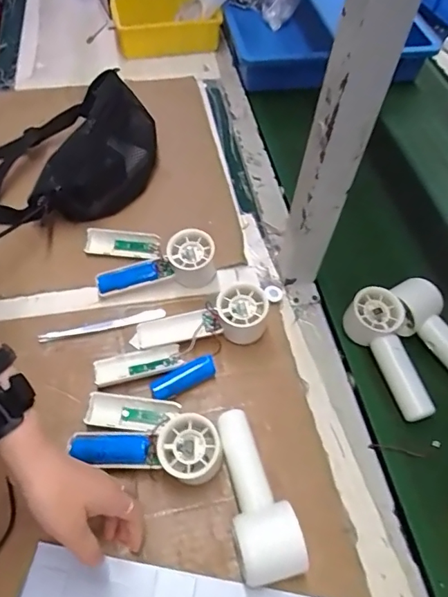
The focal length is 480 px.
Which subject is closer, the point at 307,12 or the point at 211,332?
the point at 211,332

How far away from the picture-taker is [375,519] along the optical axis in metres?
0.476

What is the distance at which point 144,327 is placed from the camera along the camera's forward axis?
55.9 cm

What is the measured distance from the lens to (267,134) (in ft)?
2.611

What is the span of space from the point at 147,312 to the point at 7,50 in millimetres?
661

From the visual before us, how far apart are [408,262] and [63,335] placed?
0.519m

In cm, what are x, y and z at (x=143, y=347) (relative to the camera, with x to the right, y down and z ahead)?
(-9.2, 5.5, 54.6)

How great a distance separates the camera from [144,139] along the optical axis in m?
0.728

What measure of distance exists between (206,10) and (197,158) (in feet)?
1.021

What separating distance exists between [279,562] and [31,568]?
8.61 inches

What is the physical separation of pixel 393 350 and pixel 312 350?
0.293 feet

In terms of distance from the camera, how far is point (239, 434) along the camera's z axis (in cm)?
48.2

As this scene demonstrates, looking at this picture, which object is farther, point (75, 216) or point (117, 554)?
point (75, 216)

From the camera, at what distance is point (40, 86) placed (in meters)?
0.847

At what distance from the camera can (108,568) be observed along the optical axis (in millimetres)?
436

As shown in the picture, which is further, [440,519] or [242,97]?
[242,97]

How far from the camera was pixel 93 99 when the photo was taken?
687 millimetres

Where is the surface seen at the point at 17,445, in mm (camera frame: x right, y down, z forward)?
(-153, 109, 358)

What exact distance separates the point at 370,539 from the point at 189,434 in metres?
0.196

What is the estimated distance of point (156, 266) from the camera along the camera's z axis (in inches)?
23.15

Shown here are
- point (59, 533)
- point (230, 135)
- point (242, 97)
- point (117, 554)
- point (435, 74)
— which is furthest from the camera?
point (435, 74)

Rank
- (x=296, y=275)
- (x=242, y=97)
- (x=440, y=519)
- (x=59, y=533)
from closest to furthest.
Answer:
(x=59, y=533), (x=440, y=519), (x=296, y=275), (x=242, y=97)

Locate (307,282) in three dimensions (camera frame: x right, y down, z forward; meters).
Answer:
(0.107, -0.021, 0.617)
